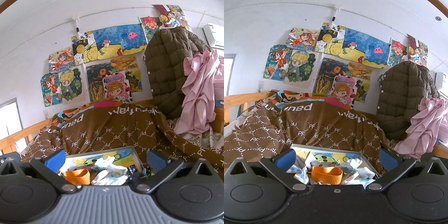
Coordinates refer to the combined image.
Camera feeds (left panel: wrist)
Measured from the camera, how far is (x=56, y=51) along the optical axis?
4.116 feet

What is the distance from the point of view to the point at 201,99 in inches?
17.79

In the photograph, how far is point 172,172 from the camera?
0.065m

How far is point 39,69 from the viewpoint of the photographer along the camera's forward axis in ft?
4.271

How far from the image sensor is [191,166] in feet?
0.234

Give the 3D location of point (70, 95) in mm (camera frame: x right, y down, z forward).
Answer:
(-437, -181, 1313)

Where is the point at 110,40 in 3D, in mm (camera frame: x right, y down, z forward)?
(-8, -753, 1193)

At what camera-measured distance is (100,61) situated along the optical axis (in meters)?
1.237

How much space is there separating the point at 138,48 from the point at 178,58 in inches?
24.34

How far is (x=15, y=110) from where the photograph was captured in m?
1.427

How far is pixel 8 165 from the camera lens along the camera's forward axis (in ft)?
0.195

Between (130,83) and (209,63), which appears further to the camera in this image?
(130,83)

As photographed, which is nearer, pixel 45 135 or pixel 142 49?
pixel 45 135

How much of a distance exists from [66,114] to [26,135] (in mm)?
463

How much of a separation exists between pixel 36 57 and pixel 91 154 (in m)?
1.394

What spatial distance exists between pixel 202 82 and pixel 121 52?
921 millimetres

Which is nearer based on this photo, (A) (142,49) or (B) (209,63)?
(B) (209,63)
